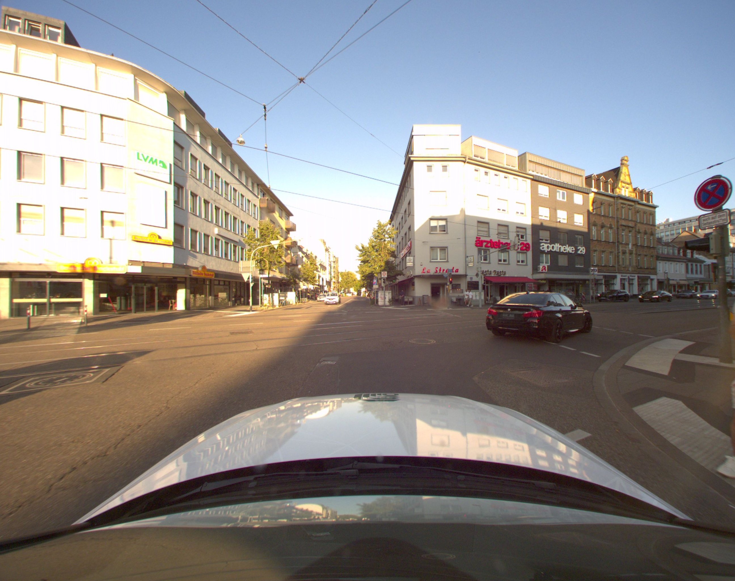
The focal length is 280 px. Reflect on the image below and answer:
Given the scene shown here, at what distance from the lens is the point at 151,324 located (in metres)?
14.7

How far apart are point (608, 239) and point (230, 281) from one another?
53.9 meters

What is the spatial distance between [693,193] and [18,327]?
25.8 m

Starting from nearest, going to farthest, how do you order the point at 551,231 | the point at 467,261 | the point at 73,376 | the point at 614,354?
the point at 73,376, the point at 614,354, the point at 467,261, the point at 551,231

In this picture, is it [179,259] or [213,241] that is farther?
[213,241]

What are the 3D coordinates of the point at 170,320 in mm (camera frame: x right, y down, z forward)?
(-12172, 1870, 16558)

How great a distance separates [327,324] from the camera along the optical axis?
1308 centimetres

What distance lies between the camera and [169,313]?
20209 mm

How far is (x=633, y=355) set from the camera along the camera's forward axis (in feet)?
20.4

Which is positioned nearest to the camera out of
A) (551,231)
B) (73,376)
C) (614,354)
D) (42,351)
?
(73,376)

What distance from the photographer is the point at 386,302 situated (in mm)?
31522

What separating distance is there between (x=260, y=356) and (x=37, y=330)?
47.8 ft

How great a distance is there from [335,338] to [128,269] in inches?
629

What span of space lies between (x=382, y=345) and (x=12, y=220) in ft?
76.4

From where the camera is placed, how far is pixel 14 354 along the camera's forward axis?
7000 millimetres

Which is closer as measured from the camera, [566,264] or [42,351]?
[42,351]

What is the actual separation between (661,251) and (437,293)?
1914 inches

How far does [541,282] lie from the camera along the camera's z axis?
33.0 meters

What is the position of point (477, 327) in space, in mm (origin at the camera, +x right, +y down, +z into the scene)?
(4190, 1534, 10987)

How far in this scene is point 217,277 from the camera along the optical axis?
23.3 meters

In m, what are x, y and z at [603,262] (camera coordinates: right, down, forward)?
(35.33, -4.01, 42.05)

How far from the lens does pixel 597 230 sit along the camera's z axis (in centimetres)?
4180

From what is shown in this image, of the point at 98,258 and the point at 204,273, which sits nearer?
the point at 98,258
